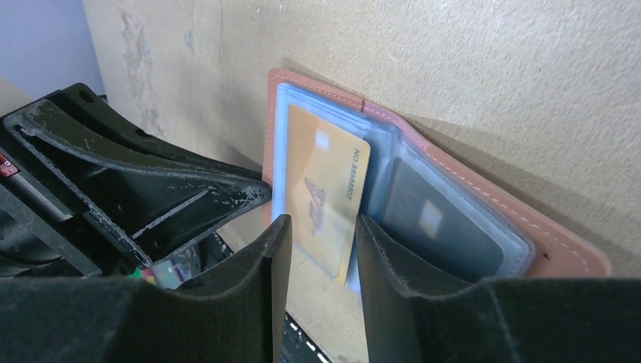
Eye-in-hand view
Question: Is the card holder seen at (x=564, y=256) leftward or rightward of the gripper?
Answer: right

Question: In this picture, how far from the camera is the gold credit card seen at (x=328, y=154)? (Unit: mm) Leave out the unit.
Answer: 150

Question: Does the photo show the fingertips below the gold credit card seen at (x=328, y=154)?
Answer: yes

